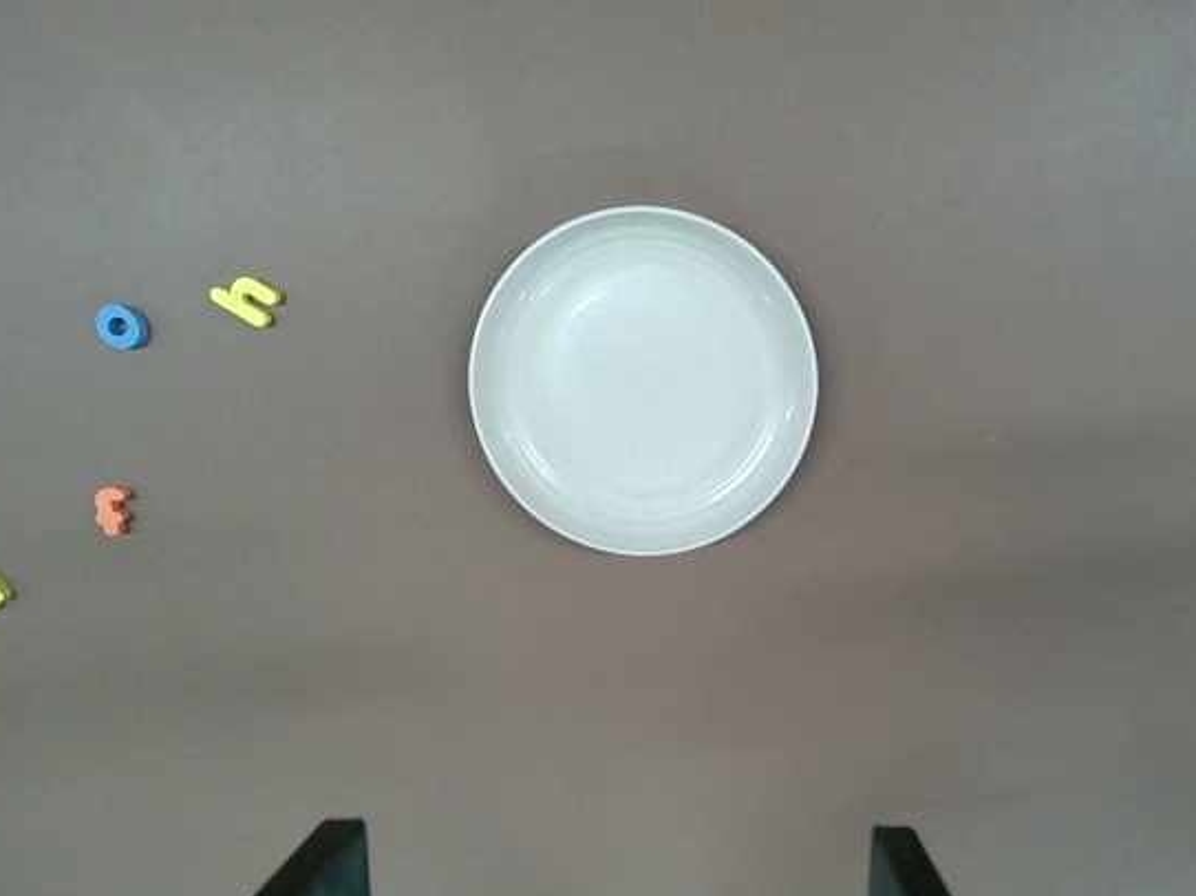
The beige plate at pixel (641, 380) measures 201 millimetres across.
